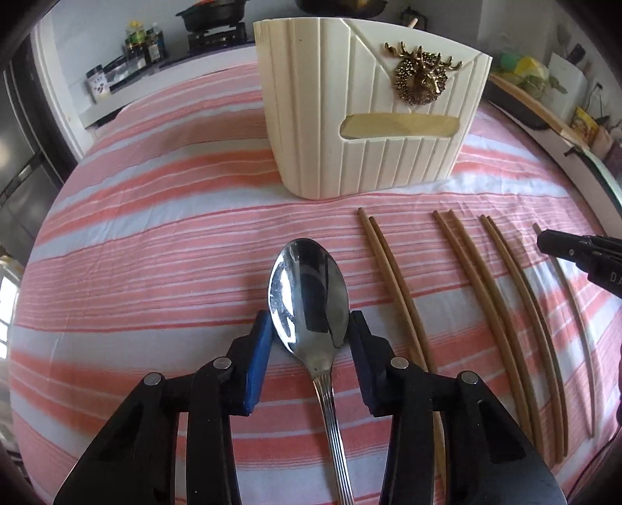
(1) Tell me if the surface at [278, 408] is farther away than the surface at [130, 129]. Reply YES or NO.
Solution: NO.
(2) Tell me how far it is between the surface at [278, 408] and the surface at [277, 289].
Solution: 60 millimetres.
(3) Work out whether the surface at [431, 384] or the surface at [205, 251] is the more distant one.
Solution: The surface at [205, 251].
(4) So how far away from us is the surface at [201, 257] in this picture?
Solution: 145 millimetres.
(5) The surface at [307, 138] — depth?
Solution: 126 millimetres.
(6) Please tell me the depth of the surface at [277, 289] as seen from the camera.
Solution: 109 millimetres.
